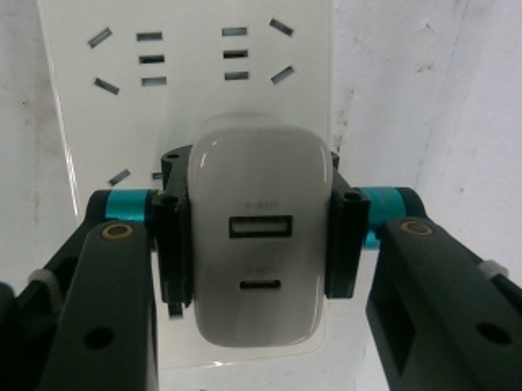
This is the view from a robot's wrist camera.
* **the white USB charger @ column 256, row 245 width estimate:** 3.1 centimetres
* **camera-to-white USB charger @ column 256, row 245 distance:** 8.3 centimetres
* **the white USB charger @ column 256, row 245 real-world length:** 5.4 centimetres
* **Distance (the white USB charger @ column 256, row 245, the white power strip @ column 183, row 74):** 5.8 centimetres
